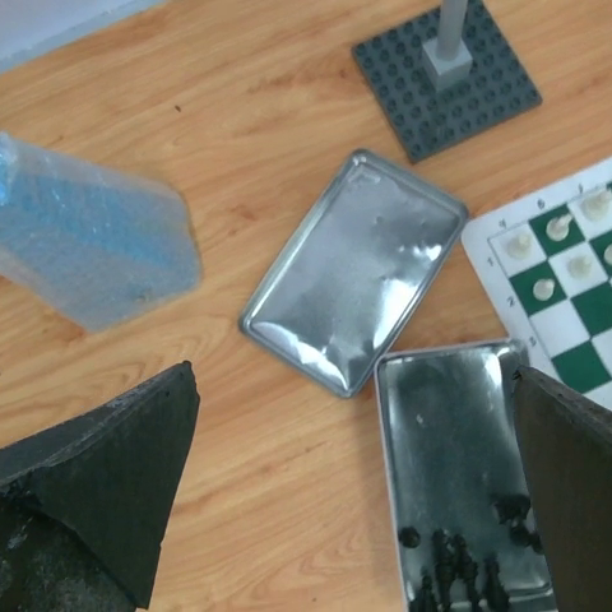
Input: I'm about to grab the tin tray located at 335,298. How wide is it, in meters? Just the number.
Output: 0.123
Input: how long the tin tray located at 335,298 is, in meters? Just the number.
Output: 0.192
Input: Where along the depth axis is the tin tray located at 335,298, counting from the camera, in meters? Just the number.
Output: 0.469
